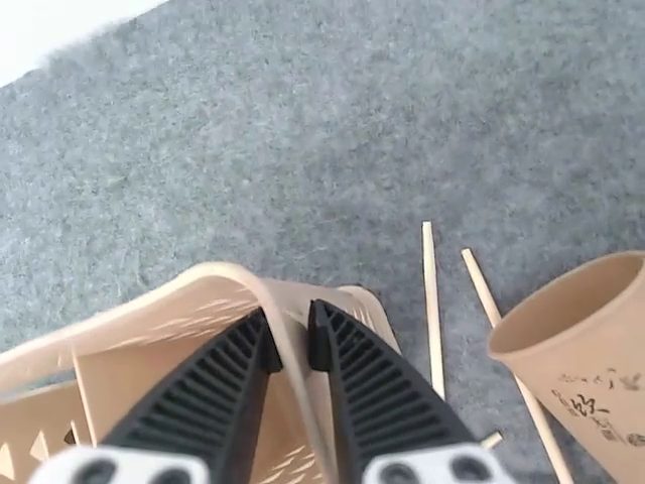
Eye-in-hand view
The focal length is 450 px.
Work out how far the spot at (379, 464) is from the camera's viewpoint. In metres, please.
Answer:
0.077 metres.
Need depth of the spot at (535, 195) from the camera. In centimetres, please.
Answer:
23.7 centimetres.
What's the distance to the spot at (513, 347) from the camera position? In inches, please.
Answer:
8.4 inches.
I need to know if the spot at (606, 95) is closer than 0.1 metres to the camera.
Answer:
No.
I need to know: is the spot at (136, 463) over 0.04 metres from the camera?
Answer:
Yes.
